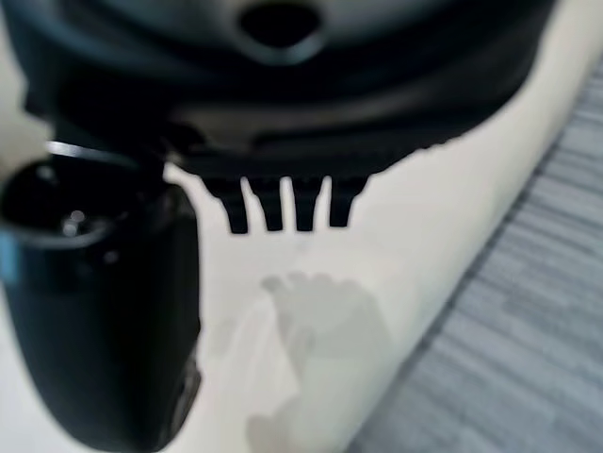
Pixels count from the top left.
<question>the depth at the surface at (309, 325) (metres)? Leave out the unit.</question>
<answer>0.246</answer>
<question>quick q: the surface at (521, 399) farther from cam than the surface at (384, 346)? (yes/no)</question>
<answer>yes</answer>
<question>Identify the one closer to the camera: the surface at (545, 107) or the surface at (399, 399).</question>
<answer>surface at (545, 107)</answer>
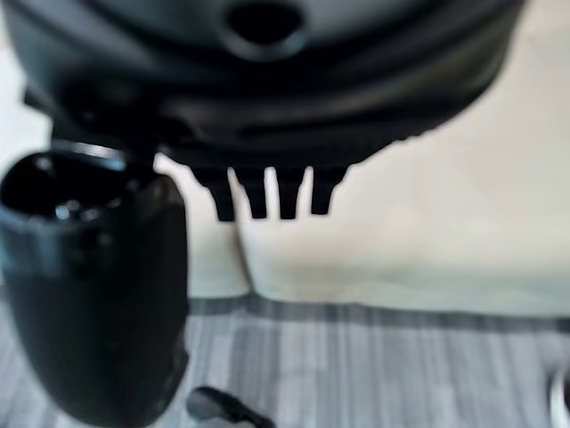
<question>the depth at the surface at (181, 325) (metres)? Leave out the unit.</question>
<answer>0.097</answer>
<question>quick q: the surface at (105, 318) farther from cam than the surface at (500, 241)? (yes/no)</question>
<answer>no</answer>
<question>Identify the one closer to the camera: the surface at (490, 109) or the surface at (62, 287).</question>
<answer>surface at (62, 287)</answer>
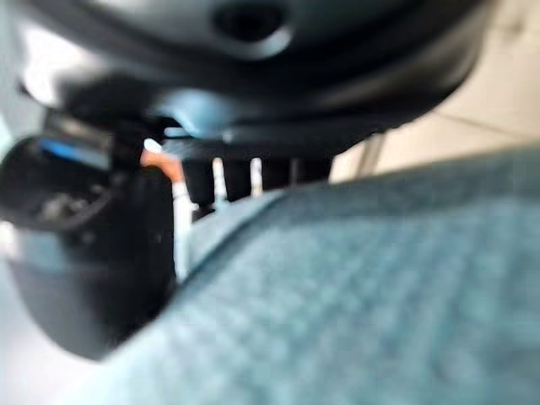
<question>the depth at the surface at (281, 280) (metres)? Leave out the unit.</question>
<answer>0.063</answer>
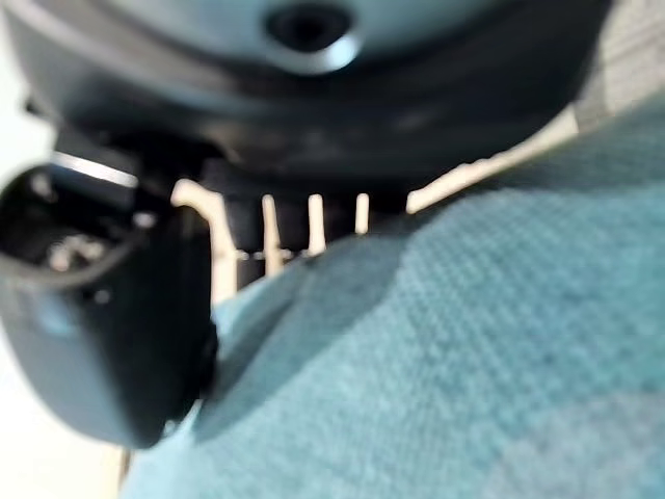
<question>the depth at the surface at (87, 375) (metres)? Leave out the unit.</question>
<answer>0.064</answer>
